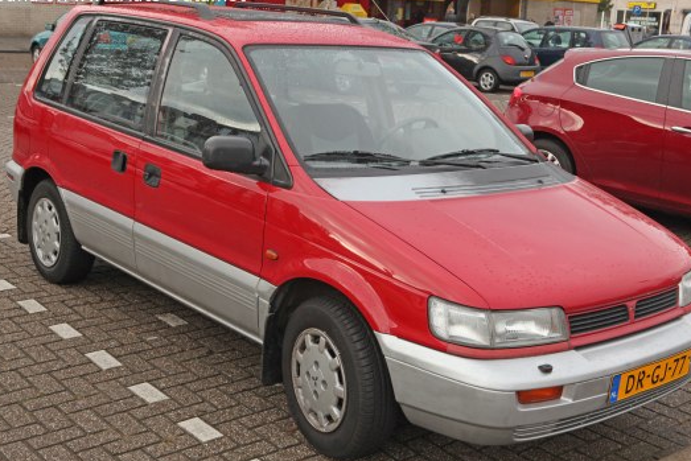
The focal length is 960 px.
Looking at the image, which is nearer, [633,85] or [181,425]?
[181,425]

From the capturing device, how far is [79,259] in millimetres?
5890

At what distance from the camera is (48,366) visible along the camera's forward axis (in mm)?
4868

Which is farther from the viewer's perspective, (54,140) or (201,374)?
(54,140)

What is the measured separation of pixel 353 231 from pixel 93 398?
1.59 metres

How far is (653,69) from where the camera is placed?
841 cm

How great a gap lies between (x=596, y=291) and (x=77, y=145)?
3.21m

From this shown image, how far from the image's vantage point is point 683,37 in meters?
22.0

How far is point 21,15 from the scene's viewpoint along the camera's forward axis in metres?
32.1

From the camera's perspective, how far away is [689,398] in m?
4.81

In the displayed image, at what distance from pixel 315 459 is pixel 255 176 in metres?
1.26

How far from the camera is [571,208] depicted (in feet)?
14.1

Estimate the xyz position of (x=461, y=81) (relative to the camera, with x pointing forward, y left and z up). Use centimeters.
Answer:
(533, -64, 83)

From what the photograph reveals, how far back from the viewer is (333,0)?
38.4 metres

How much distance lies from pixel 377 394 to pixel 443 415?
1.02ft

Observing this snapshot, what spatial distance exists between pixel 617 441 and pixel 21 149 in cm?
406

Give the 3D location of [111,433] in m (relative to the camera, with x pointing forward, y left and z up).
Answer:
(4.16, 1.01, -0.88)

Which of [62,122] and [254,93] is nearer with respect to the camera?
[254,93]

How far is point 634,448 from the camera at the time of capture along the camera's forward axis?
4276 mm

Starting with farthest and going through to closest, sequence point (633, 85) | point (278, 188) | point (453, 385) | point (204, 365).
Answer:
point (633, 85), point (204, 365), point (278, 188), point (453, 385)

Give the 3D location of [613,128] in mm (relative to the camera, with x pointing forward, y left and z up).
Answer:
(8405, -2345, 889)

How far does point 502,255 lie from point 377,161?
88 cm

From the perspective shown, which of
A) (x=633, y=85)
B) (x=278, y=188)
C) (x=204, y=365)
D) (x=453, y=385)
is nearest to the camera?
(x=453, y=385)
